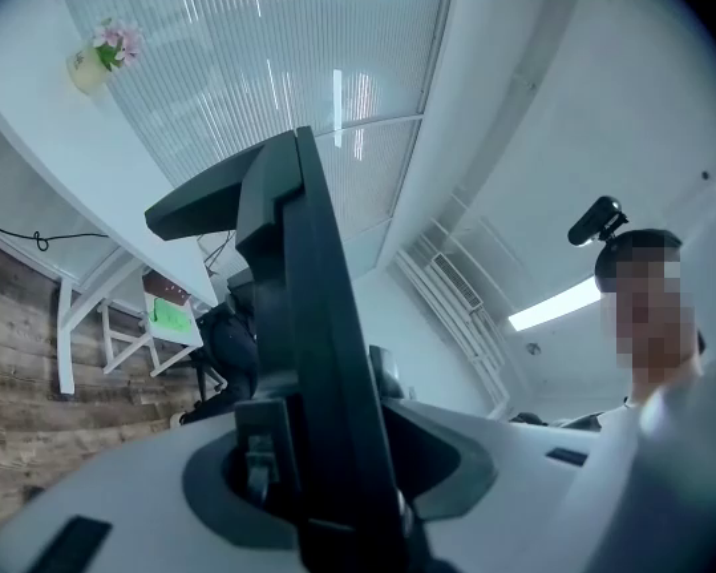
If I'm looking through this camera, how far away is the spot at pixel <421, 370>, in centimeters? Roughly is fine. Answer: 286 cm
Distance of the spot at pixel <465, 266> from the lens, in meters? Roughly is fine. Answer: 2.90 m
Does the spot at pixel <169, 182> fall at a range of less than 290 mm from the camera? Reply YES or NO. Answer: NO
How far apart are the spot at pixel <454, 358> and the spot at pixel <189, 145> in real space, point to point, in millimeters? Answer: 3764 mm
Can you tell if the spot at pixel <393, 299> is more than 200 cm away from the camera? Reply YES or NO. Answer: YES
